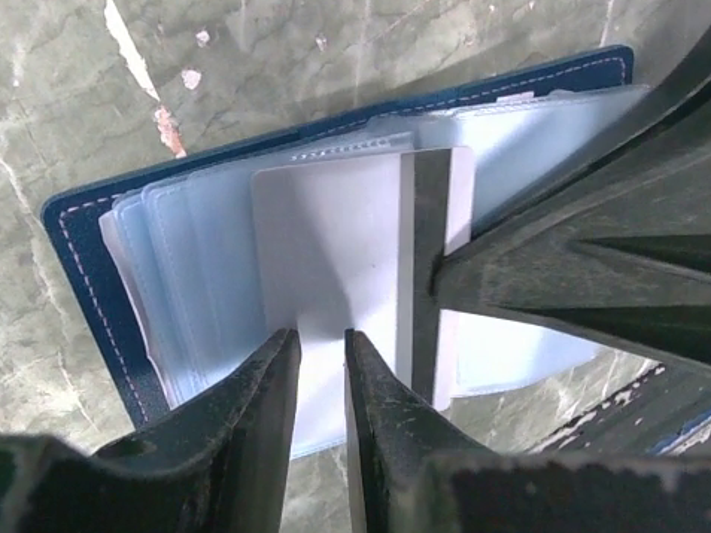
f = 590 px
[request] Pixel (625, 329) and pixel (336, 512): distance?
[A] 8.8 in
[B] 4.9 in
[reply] [B]
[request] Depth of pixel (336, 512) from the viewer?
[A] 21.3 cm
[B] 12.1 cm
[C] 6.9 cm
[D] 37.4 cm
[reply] [A]
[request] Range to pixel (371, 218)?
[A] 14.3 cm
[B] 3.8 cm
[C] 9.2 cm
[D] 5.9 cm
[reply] [A]
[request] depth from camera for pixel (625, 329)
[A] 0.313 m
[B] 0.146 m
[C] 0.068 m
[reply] [B]
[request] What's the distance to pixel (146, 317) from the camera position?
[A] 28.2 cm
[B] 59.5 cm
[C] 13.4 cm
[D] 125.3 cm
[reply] [C]
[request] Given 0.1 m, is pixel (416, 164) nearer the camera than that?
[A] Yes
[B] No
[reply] [B]
